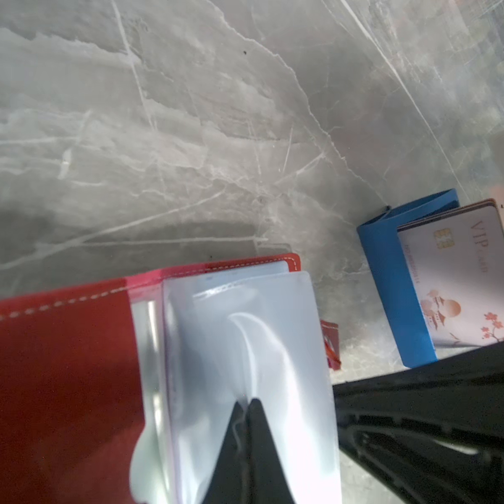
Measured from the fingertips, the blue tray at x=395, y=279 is fourteen centimetres away.
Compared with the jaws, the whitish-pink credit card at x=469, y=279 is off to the right.
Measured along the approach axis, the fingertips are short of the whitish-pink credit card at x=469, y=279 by nine centimetres.
